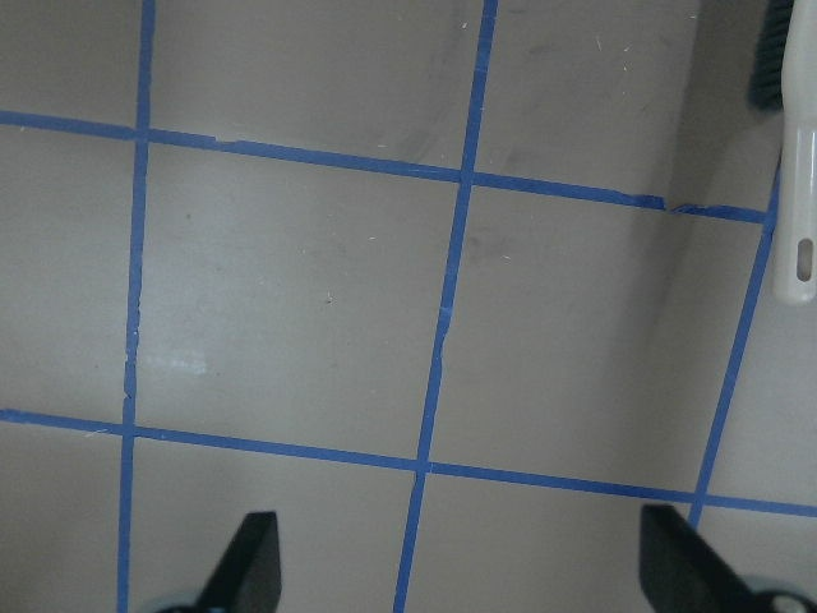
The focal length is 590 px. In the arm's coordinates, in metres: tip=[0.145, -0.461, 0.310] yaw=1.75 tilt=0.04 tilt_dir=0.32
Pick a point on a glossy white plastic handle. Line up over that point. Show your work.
Glossy white plastic handle: at (795, 233)
Where the gripper would land: (427, 326)
Gap right in the image ≈ 0.240 m
Gap up in the image ≈ 0.069 m
Image right, in the arm's axes = (cos(yaw), sin(yaw)) = (cos(1.75), sin(1.75)) = (-0.178, 0.984)
Image up, in the arm's axes = (-sin(yaw), cos(yaw)) = (-0.984, -0.178)
Move = gap right · image right + gap up · image up = 0.240 · (-0.178, 0.984) + 0.069 · (-0.984, -0.178) = (-0.111, 0.224) m
Target = tip + move = (0.145, -0.461) + (-0.111, 0.224) = (0.034, -0.237) m
Length of the move = √((-0.111)² + 0.224²) = 0.250 m
Lined up already (within 0.02 m)? 0.250 ≥ 0.02, so no
